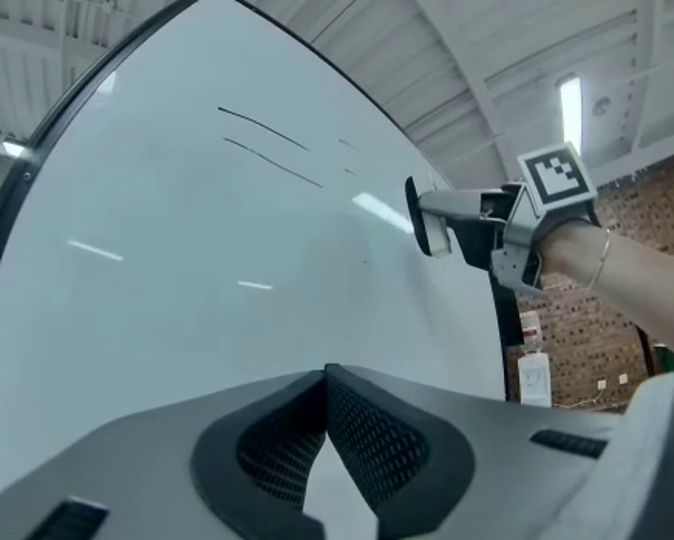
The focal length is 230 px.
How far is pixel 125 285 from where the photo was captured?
96 mm

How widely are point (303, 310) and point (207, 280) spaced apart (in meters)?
0.077

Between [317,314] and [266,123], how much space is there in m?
0.188

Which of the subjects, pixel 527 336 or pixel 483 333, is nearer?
pixel 483 333

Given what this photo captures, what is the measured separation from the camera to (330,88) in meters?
0.311

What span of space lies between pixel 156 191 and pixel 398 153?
17.02 inches

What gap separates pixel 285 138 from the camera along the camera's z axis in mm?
210

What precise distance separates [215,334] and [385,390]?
0.338 ft

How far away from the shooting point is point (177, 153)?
0.129 metres

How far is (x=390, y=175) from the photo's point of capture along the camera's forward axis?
0.370m

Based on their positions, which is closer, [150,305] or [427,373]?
[150,305]

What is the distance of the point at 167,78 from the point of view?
0.125m

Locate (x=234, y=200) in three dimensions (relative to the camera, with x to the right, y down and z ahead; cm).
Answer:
(-7.5, -5.1, 15.6)

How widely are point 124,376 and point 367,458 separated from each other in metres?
0.119

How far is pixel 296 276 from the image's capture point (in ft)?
0.602

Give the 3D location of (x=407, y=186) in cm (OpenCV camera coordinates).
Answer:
(9.7, -11.3, 30.2)

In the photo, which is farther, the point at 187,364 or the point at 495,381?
the point at 495,381

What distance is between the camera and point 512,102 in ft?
3.807

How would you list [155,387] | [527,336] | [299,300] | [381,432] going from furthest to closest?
[527,336]
[299,300]
[155,387]
[381,432]

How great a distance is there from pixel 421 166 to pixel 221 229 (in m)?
0.519

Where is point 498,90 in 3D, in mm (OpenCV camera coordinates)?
(1057, -1124, 1099)

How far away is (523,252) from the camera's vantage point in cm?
21.0

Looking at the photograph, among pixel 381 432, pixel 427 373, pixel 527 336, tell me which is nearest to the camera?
pixel 381 432
